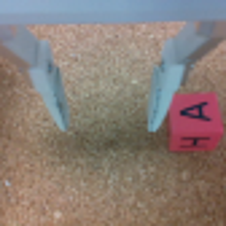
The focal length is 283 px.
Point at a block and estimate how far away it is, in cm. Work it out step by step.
Position in the image: (197, 124)
Edges: (196, 95), (196, 149)
Size in the image = 149 - 95 = 54 px
Actual size: about 4.2 cm
Distance = focal length * actual size / size in the image = 283 * 4.2 / 54 = 22.0 cm
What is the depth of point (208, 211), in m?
0.21
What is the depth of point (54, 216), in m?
0.22
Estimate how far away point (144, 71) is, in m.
0.28
